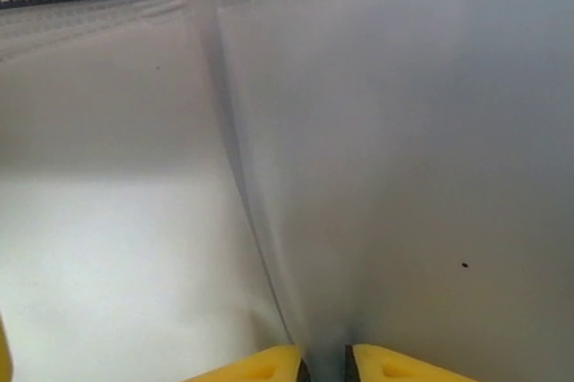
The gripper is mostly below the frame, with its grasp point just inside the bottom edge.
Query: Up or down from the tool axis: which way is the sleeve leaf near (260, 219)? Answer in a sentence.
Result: The gripper should go up.
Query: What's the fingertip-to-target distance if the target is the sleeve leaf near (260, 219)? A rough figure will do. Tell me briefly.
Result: Around 3cm, I'd say.
